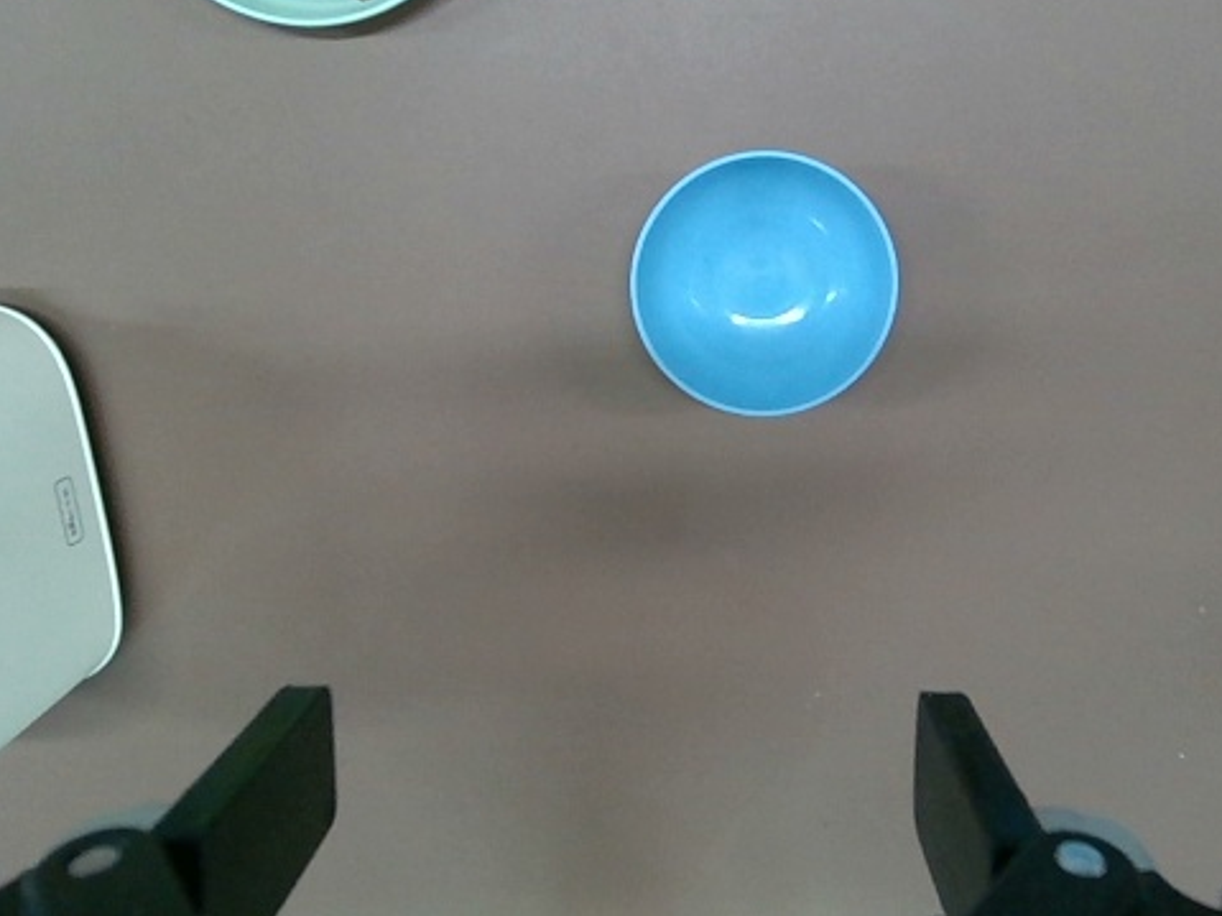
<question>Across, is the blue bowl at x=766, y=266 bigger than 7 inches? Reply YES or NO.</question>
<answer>NO</answer>
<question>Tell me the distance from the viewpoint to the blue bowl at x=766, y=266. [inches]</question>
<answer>21.0</answer>
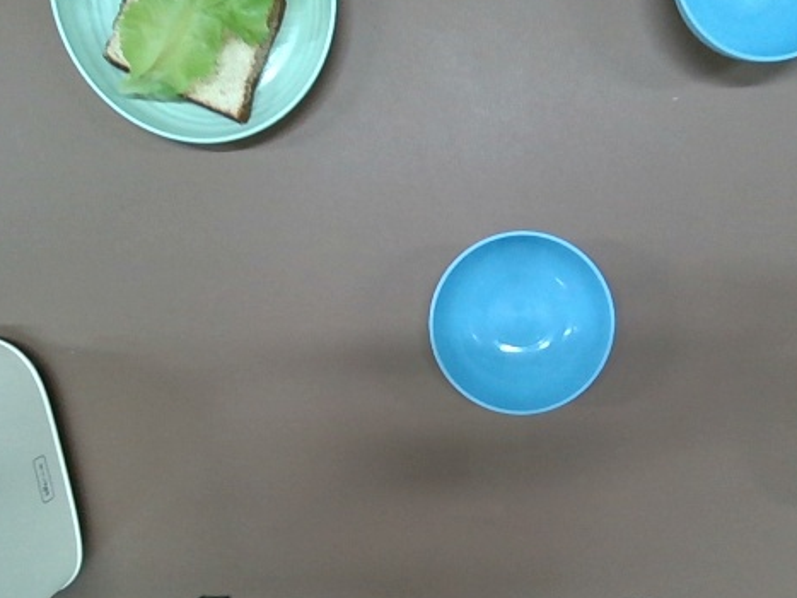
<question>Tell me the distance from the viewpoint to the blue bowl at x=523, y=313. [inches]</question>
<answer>20.4</answer>
